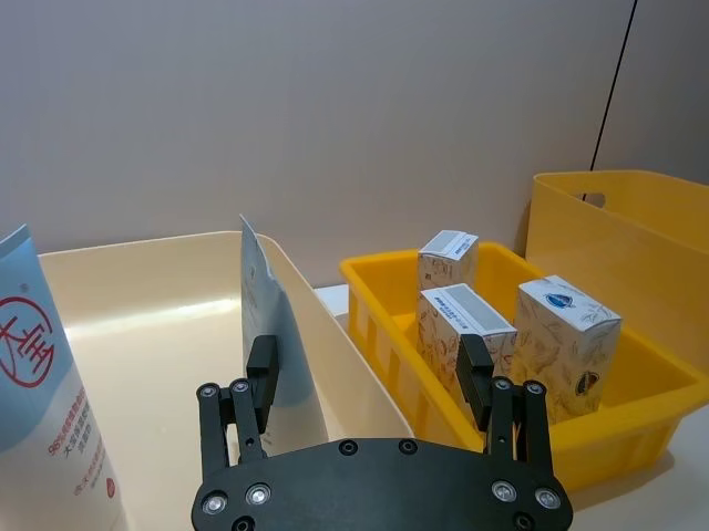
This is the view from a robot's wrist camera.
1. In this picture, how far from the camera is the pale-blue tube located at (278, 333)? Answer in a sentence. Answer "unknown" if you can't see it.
The pale-blue tube located at (278, 333) is at a depth of 7.3 inches.
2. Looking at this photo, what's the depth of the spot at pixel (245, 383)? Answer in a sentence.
The range from the camera to the spot at pixel (245, 383) is 6.3 inches.
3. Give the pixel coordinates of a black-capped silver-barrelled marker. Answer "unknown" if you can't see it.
unknown
